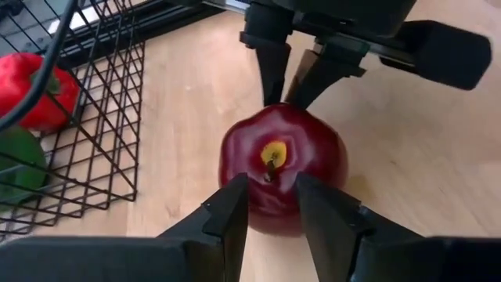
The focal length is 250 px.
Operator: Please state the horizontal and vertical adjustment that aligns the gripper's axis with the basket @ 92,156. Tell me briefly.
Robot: It's 17.1 centimetres to the left and 4.2 centimetres down.
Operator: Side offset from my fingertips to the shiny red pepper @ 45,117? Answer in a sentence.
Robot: The horizontal offset in the image from the tool tip to the shiny red pepper @ 45,117 is 22.4 centimetres to the left.
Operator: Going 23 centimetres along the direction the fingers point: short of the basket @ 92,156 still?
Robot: No.
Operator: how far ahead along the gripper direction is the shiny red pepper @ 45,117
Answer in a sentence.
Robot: The remaining forward travel before the fingers are even with the shiny red pepper @ 45,117 is 15.5 centimetres.
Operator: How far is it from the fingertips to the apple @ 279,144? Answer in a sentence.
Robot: The straight-line distance between the gripper tips and the apple @ 279,144 is 2.1 centimetres.
